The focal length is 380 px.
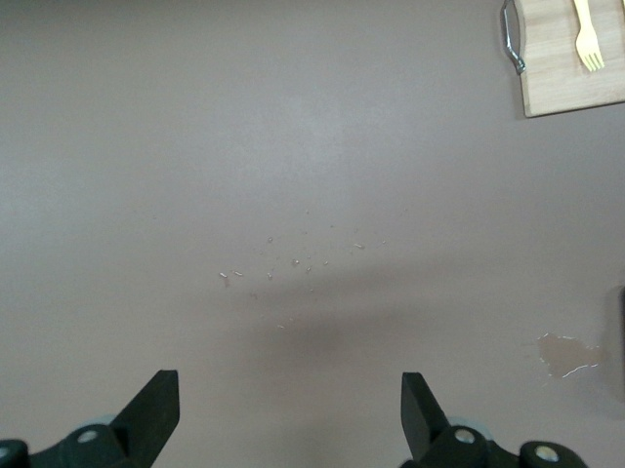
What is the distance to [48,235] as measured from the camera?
1.849 feet

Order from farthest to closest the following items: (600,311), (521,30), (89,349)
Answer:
(89,349) > (600,311) > (521,30)

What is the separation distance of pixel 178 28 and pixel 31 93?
9.20 inches

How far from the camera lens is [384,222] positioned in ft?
1.784

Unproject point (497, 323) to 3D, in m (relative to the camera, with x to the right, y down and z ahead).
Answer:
(0.268, 0.125, 0.553)

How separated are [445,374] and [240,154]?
44.4 cm

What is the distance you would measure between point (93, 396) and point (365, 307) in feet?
1.472

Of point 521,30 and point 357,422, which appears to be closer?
point 521,30

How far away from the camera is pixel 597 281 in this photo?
541 mm

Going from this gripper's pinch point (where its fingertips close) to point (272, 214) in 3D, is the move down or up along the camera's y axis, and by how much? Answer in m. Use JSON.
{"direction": "up", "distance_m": 0.096}

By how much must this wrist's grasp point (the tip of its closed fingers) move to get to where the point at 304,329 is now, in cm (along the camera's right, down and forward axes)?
(-0.7, 7.3, 40.1)

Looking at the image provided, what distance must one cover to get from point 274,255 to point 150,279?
191 millimetres

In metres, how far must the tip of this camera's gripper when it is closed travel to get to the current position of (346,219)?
0.395

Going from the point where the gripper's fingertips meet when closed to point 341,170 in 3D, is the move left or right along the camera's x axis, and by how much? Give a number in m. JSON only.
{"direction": "right", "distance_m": 0.047}

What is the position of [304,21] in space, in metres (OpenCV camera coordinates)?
(-0.016, -0.299, 0.518)

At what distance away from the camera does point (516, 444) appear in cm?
57.2

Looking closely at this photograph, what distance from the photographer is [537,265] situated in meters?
0.542

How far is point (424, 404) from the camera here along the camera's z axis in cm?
12.2

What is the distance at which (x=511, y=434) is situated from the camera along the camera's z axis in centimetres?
57.1

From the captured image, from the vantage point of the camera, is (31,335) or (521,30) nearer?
(521,30)

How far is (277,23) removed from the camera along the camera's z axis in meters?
0.520

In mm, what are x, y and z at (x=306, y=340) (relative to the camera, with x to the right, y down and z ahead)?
(-14, 154, 567)

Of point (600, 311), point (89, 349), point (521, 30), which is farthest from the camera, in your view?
point (89, 349)

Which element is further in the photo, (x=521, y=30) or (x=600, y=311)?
(x=600, y=311)

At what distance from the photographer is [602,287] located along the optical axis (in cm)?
54.2

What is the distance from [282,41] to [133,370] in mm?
538

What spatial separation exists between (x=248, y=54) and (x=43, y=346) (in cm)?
54.2
